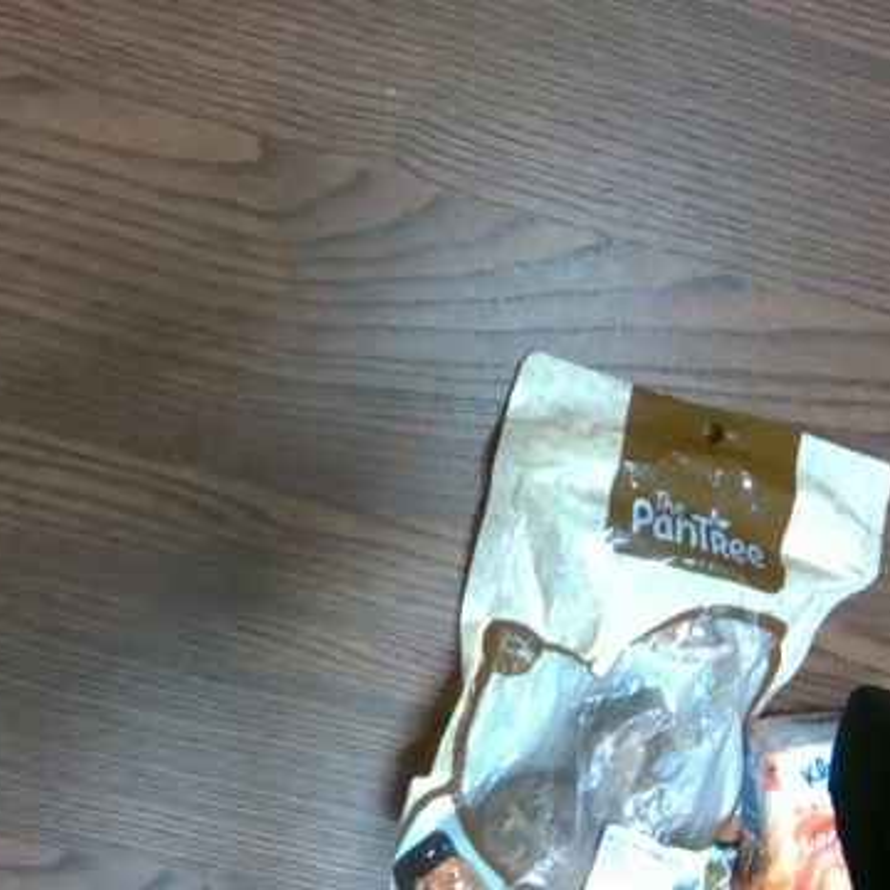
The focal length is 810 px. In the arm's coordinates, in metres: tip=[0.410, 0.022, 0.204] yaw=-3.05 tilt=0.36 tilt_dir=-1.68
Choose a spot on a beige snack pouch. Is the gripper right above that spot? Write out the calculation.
Beige snack pouch: pixel (683, 527)
Where the gripper would land: (357, 480)
Error right in the picture ≈ 0.116 m
Error up in the picture ≈ -0.014 m
Picture right, in the arm's axes = (cos(yaw), sin(yaw)) = (cos(-3.05), sin(-3.05)) = (-0.996, -0.091)
Picture up, in the arm's axes = (-sin(yaw), cos(yaw)) = (0.091, -0.996)
Move = error right * picture right + error up * picture up = 0.116 * (-0.996, -0.091) + (-0.014) * (0.091, -0.996) = (-0.117, 0.003) m
New position = tip + move = (0.410, 0.022) + (-0.117, 0.003) = (0.293, 0.025) m
Distance to move = sqrt((-0.117)^2 + 0.003^2) = 0.117 m
Lined up (within 0.02 m)? 0.117 >= 0.02, so no
